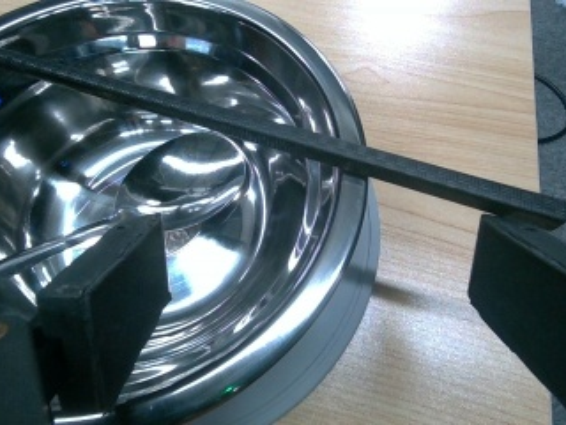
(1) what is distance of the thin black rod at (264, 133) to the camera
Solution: 9.0cm
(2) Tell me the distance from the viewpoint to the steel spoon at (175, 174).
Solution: 13.0cm
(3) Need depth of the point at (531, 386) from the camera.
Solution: 12.1cm
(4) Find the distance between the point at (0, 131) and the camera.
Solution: 12.6cm
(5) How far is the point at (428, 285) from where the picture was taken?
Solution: 13.5cm
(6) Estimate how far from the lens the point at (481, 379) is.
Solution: 12.2cm
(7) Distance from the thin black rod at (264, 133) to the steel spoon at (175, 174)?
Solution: 5.1cm
